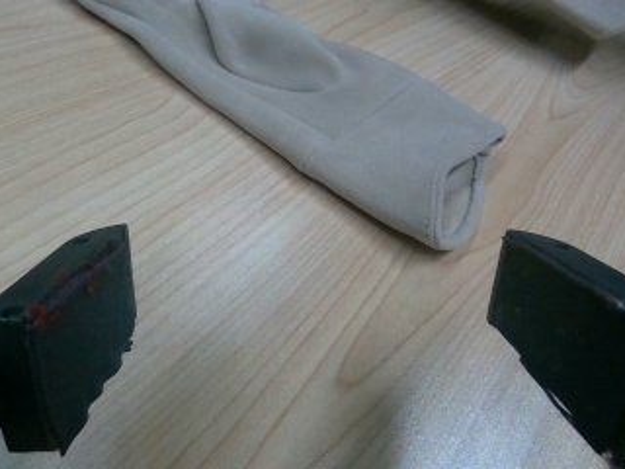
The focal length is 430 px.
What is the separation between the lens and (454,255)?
0.16 m

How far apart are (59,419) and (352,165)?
134 millimetres

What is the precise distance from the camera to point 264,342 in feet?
0.40

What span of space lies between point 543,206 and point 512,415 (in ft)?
0.31

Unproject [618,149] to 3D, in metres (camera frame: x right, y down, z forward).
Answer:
(0.147, -0.041, 0.219)

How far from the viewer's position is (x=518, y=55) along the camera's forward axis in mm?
267

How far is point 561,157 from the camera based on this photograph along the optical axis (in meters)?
0.21

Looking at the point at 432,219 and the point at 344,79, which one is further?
the point at 344,79

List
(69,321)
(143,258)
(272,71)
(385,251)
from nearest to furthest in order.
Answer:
(69,321) → (143,258) → (385,251) → (272,71)

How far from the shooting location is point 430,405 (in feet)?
0.39

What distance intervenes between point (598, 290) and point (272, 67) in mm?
176

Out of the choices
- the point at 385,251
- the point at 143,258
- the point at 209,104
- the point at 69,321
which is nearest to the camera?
the point at 69,321

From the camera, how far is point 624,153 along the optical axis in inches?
8.55

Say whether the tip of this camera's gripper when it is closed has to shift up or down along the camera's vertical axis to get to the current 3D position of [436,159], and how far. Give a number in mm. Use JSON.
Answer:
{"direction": "up", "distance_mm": 38}

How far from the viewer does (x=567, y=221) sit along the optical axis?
0.18 m

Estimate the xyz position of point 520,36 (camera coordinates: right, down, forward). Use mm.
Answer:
(133, -128, 285)

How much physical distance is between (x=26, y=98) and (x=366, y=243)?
0.495ft

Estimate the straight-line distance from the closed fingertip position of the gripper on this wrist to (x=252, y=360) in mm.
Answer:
32

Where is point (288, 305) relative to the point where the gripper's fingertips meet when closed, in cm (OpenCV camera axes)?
(-0.7, 1.4, 1.5)

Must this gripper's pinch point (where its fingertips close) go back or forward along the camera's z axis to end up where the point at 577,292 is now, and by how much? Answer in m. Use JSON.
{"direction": "back", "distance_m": 0.039}

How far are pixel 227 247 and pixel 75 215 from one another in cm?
5.2

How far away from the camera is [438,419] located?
117mm

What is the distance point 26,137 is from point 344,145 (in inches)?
4.93

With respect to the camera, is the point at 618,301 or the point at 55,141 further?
the point at 55,141

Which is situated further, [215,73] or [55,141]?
[215,73]

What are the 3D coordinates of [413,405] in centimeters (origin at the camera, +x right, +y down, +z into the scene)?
(2.7, 4.6, 11.8)

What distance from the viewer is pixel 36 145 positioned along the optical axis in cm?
15.0
